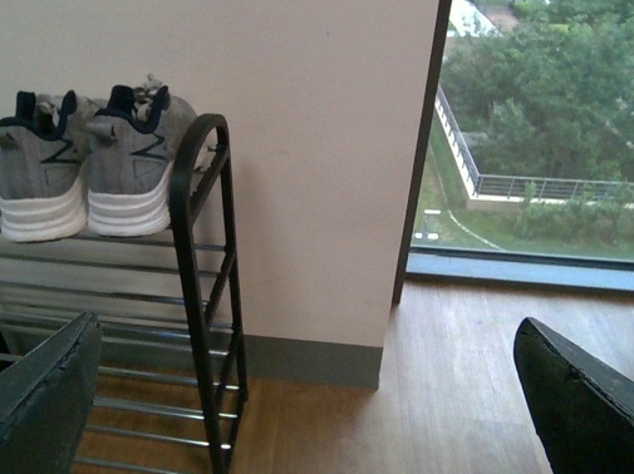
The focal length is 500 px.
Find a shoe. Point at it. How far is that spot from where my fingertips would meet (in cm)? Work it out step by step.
Where the fingertips would meet: at (307, 330), depth ≈ 10.0 cm
Shoe: at (137, 133), depth ≈ 44.6 cm
Forward = object depth − fingertip depth = 44.6 − 10.0 = 34.6 cm
Right of the fingertips ≈ -12.4 cm
Down from the fingertips ≈ -9.8 cm
Total distance = √(forward² + right² + down²) = √(34.6² + (-12.4)² + (-9.8)²) = 38.0 cm
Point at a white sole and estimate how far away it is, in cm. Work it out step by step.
Location: (45, 218)
Edges: (1, 229), (84, 201)
Apparent size = √((84 − 1)² + (229 − 201)²) = 88 px
True size ≈ 8.2 cm
Depth = focal length × true size ÷ apparent size = 500 × 8.2 ÷ 88 = 46.6 cm
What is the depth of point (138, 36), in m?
0.566
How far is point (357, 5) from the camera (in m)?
0.523
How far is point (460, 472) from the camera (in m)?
0.797
